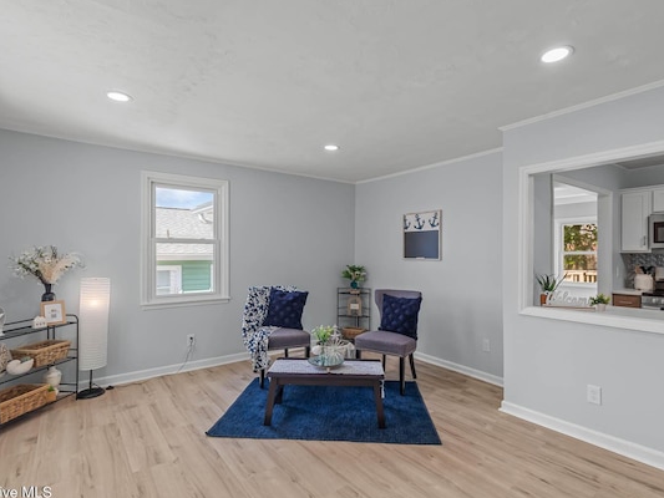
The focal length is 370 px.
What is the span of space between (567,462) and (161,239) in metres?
4.25

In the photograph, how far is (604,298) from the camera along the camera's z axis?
2817 mm

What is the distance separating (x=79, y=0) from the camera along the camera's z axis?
1.65 meters

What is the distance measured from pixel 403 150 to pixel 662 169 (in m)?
3.30

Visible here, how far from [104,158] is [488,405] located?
4.51m

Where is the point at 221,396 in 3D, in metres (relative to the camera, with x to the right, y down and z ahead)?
(-1.07, 1.43, 3.60)

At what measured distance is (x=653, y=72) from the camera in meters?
2.27

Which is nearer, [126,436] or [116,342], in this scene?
[126,436]

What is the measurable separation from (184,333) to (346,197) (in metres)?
3.03

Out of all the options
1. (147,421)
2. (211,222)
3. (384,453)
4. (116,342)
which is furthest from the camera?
(211,222)

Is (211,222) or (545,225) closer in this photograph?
(545,225)

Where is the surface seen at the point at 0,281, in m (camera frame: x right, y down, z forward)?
(-2.95, 0.29, 3.34)

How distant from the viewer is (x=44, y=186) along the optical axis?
358 centimetres

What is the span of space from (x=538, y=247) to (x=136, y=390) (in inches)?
163

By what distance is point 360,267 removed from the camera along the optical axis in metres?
5.61

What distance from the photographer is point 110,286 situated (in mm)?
3840

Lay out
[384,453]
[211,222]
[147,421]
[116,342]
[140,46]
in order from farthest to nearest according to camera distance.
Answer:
[211,222] → [116,342] → [147,421] → [384,453] → [140,46]

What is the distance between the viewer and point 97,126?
11.0 ft

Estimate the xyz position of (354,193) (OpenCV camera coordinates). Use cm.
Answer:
(36, -88, 591)

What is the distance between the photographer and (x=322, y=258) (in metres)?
5.52

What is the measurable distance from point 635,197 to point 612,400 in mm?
3148

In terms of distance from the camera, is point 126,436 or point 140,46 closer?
point 140,46

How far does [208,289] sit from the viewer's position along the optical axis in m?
4.65
